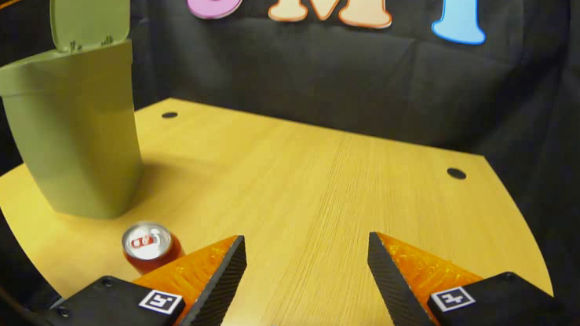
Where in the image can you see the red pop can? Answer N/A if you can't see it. x=148, y=244
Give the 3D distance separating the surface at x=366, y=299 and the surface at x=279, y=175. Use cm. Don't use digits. thirty centimetres
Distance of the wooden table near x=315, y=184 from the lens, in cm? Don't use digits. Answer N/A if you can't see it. forty-six centimetres
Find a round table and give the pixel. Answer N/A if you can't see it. N/A
